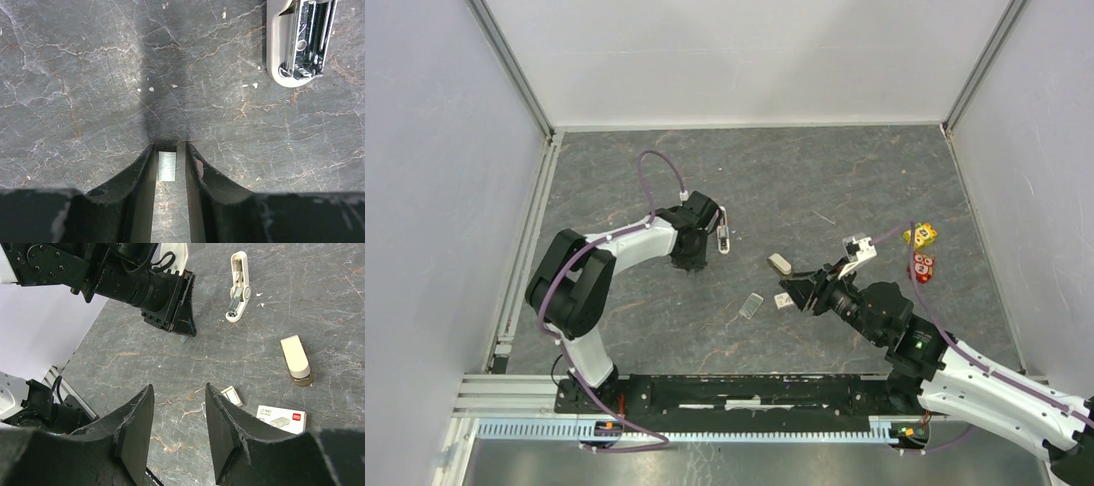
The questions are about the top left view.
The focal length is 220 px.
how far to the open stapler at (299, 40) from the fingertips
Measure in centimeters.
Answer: Approximately 9.6 centimeters.
